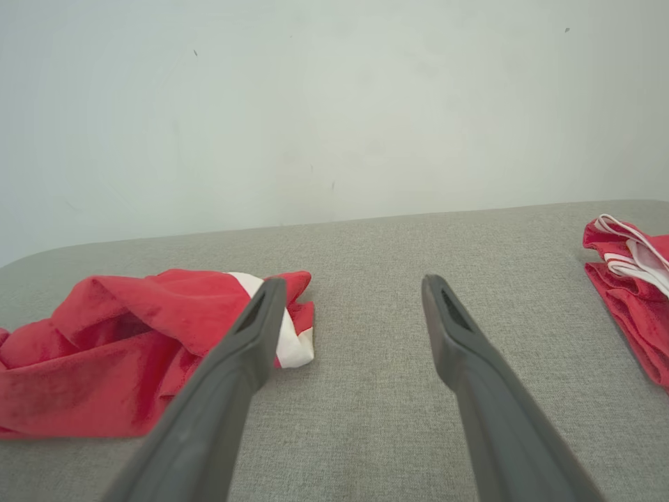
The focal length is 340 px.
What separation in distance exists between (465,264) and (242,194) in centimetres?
50.2

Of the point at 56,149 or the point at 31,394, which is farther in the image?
the point at 56,149

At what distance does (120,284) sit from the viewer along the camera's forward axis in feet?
0.687

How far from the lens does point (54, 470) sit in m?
0.213

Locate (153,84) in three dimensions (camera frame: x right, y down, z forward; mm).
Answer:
(-312, -288, 632)

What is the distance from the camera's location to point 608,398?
17.8 centimetres

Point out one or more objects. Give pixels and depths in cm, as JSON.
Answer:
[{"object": "garment", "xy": [94, 348], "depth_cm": 21.8}]

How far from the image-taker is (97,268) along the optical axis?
1.481 feet

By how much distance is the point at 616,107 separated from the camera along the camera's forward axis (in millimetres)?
516

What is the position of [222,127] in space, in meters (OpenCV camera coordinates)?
(-0.199, -0.220, 0.646)

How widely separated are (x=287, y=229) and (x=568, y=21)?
20.15 inches

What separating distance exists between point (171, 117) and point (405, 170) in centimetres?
43.3

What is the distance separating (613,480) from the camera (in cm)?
14.5

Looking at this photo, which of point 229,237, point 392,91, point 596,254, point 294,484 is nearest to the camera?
point 294,484

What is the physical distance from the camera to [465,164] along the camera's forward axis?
23.56 inches

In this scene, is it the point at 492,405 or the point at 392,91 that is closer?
the point at 492,405

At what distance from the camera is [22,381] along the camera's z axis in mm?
206

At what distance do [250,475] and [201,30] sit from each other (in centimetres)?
64.3
